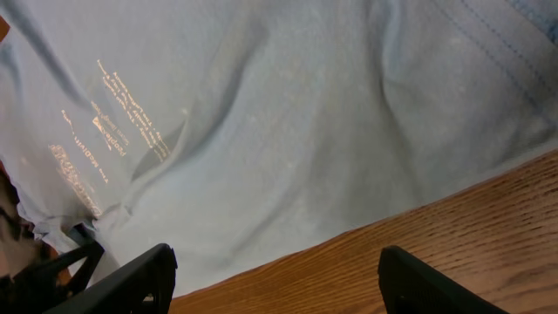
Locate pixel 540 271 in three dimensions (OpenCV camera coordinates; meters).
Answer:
(0.125, 0.055, 0.134)

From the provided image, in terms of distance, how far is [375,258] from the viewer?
0.582ft

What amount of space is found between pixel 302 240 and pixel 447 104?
0.126 m

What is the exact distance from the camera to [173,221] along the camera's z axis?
27.8cm

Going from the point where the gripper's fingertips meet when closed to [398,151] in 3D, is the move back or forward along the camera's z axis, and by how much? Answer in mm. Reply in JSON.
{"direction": "forward", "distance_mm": 53}

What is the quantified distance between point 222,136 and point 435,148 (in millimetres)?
137

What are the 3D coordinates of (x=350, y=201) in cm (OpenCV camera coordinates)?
(4.5, 2.8, 17.2)

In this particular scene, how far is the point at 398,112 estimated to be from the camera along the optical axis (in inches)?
5.58

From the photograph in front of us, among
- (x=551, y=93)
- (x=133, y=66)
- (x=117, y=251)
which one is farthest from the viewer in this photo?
(x=117, y=251)

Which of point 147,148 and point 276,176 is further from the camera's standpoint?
point 147,148

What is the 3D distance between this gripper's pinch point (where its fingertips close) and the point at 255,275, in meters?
0.165

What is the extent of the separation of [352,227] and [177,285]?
23.5 cm

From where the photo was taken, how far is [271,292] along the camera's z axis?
240mm

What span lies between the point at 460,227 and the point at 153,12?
24.0 cm

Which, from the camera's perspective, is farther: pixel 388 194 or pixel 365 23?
pixel 388 194

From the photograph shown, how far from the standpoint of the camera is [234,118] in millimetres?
197

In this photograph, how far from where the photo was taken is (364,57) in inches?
5.57

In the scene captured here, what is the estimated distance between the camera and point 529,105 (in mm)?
115

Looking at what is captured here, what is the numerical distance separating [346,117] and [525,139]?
0.256 ft

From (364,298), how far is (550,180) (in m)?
0.126

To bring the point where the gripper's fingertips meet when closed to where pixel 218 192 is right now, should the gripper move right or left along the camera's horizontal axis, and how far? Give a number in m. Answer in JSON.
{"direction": "left", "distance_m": 0.047}

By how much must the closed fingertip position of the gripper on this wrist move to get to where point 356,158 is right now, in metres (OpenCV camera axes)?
(0.046, -0.033, 0.067)

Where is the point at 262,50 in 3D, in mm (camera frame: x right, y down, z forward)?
(-8, -63, 169)

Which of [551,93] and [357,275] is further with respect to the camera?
[357,275]

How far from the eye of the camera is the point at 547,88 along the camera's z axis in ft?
0.363

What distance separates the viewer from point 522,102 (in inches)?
4.56

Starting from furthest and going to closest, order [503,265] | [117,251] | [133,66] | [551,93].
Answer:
1. [117,251]
2. [133,66]
3. [503,265]
4. [551,93]
